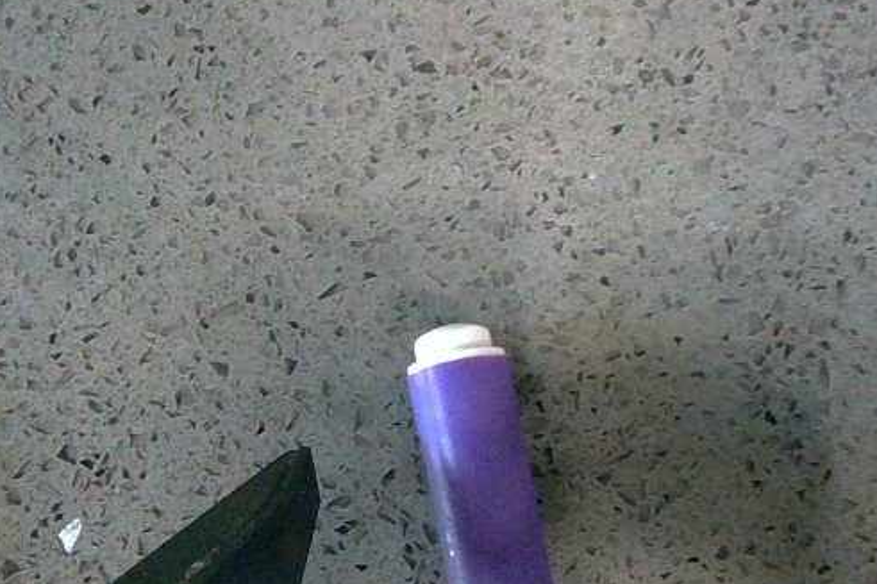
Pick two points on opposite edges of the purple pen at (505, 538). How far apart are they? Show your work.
True span ≈ 1.4 cm
Edges: (444, 551), (542, 531)
Span in the image = √((542 - 444)² + (551 - 531)²) = 100 px
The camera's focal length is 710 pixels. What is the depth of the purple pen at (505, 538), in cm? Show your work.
Depth = focal length · true span / span in the image = 710 · 1.4 / 100 = 9.9 cm
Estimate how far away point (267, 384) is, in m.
0.12
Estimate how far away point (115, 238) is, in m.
0.12
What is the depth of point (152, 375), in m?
0.12
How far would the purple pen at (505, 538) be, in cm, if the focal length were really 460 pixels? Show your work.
Depth = focal length · true span / span in the image = 460 · 1.4 / 100 = 6.4 cm
